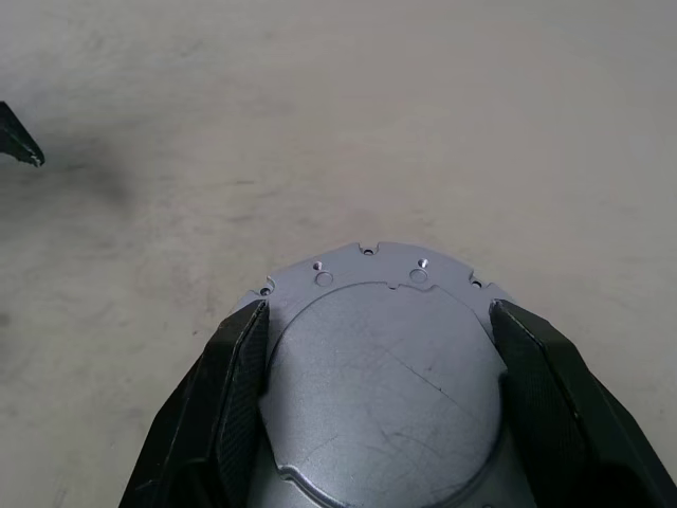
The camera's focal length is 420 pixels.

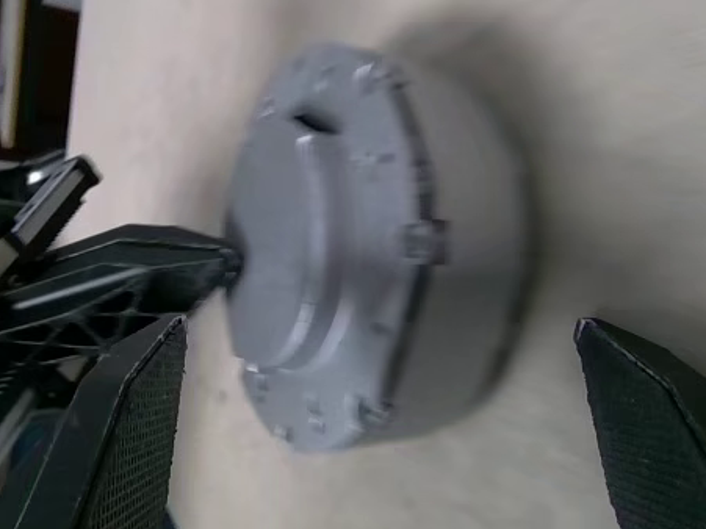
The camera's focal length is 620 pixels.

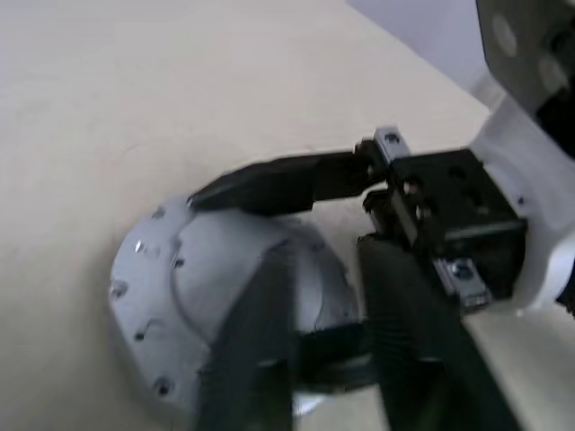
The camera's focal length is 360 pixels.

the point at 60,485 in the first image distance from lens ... 9.8 centimetres
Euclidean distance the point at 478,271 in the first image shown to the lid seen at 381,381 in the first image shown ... 6.6 centimetres
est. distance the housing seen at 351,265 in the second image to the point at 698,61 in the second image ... 6.0 centimetres
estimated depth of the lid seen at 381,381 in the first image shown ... 8.8 centimetres
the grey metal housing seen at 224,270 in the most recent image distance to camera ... 13.7 centimetres
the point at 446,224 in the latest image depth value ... 11.2 centimetres
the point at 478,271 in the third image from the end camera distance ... 13.8 centimetres
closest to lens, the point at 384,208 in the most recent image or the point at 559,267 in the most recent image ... The point at 559,267 in the most recent image
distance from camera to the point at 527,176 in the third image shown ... 12.0 centimetres
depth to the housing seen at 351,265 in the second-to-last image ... 10.6 centimetres
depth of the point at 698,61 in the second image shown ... 9.0 centimetres
